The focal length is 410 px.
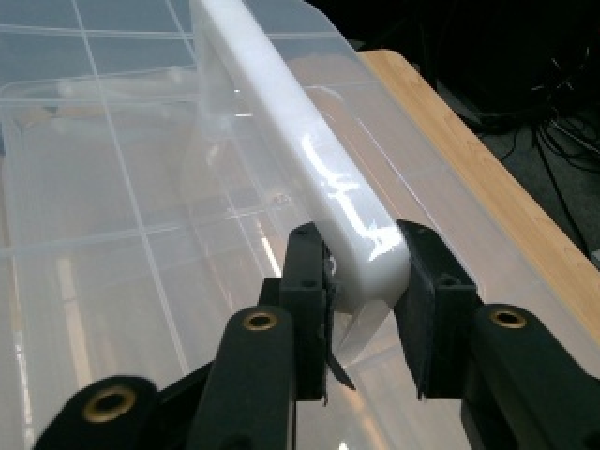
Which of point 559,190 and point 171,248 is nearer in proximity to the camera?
point 171,248

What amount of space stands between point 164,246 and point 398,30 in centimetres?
137.6

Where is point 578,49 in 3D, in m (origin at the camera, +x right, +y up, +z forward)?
(1.013, 0.639, 1.407)

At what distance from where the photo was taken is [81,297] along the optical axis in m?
0.260

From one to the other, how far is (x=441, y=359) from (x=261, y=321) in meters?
0.035

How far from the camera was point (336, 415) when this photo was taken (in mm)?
275

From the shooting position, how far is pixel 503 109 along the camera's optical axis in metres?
1.507

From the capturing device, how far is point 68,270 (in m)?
0.266

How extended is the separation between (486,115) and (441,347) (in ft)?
5.445

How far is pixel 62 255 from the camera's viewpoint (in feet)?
0.883

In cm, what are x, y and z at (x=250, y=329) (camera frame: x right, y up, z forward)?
(-0.8, -1.7, 6.8)

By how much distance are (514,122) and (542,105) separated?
13.1 cm

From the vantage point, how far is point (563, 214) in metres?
1.348

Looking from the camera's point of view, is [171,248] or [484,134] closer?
[171,248]

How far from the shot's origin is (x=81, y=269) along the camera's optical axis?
0.879 feet

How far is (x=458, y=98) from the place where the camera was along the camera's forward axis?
5.210 ft

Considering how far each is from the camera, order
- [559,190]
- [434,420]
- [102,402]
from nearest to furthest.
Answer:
[102,402] < [434,420] < [559,190]

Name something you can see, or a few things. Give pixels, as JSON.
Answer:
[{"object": "handle", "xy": [306, 160]}]
